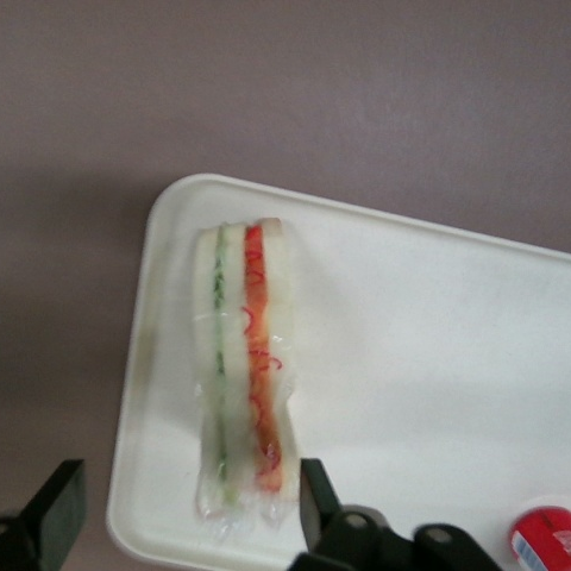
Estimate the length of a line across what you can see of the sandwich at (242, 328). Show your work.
Physical size ≈ 14.9 cm
Endpoints: (240, 224), (247, 519)
Apparent size = sqrt((247 - 240)^2 + (519 - 224)^2) = 295 px
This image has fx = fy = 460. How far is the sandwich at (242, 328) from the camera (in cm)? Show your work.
Distance from the camera = focal length * physical size / apparent size = 460 * 14.9 / 295 = 23.2 cm
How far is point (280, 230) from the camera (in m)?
0.260
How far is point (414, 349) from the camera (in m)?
0.284
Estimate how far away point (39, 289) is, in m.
0.281
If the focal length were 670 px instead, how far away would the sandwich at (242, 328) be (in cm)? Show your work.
Distance from the camera = focal length * physical size / apparent size = 670 * 14.9 / 295 = 33.8 cm
